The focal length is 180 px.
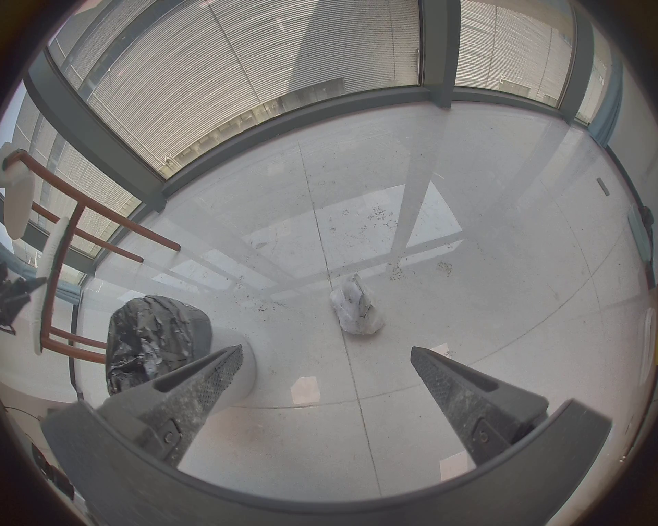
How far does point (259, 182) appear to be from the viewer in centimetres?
55.1

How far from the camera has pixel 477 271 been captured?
312mm

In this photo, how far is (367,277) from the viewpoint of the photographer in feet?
1.205

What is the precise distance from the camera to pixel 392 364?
0.973ft

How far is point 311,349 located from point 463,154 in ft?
2.264

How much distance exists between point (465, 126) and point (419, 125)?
192mm

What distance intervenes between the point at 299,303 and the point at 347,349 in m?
0.139

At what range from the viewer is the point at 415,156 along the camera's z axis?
1.466ft

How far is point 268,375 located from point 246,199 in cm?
52.0

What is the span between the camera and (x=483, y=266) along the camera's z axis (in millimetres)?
312

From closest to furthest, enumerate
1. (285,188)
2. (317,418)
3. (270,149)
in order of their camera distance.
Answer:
1. (317,418)
2. (285,188)
3. (270,149)

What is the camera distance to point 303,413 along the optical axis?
29.4 cm

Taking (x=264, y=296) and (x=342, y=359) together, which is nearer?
(x=342, y=359)

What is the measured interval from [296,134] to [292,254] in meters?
0.539

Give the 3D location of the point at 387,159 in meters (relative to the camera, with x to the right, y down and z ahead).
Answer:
(0.171, -0.307, 0.463)

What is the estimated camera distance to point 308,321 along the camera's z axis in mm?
362

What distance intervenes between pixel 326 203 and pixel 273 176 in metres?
0.242

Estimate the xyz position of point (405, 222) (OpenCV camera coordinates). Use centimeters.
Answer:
(17.7, -9.8, 38.9)

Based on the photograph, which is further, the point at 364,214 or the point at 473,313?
the point at 364,214

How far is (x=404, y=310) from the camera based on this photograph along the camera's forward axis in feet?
1.073

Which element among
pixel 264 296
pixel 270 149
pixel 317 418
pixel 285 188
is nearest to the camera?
pixel 317 418

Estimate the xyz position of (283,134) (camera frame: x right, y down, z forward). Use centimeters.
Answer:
(-19.6, -55.6, 64.5)
